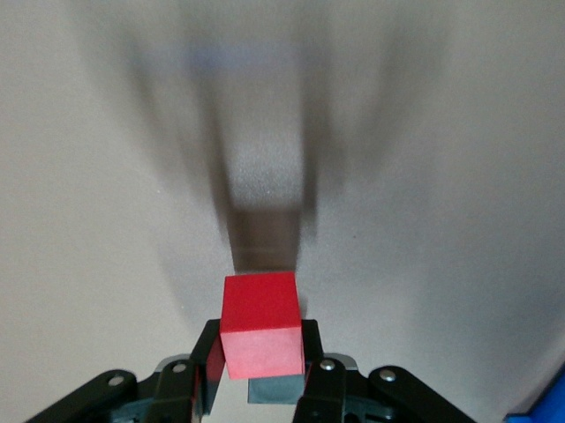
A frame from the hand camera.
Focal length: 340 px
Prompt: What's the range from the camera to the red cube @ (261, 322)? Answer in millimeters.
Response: Estimated at 144 millimeters.

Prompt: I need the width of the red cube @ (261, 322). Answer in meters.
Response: 0.034 meters wide.

